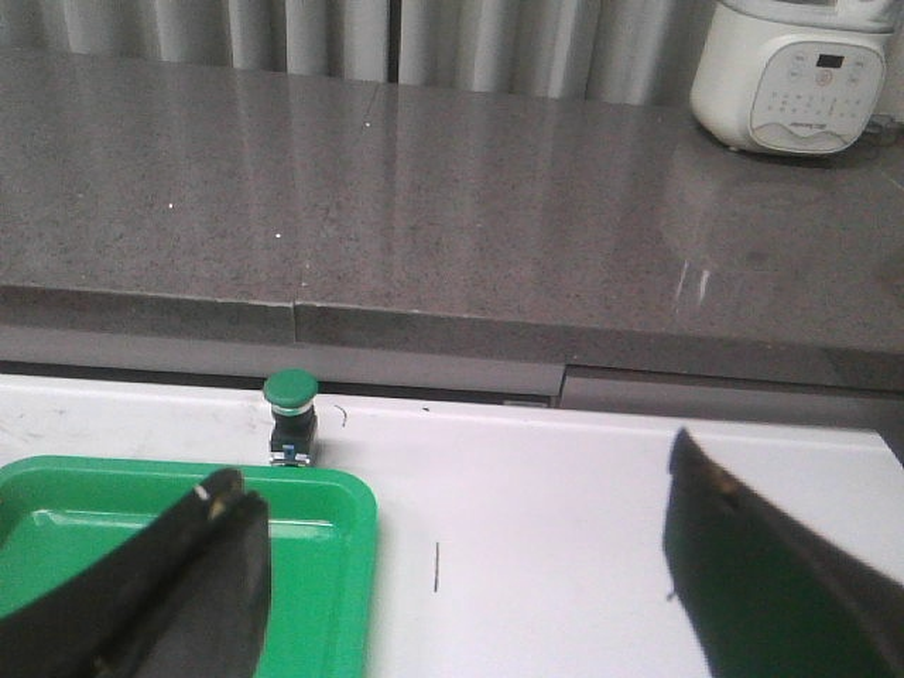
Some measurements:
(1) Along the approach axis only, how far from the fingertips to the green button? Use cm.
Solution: 34.4 centimetres
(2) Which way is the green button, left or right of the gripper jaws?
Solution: Left
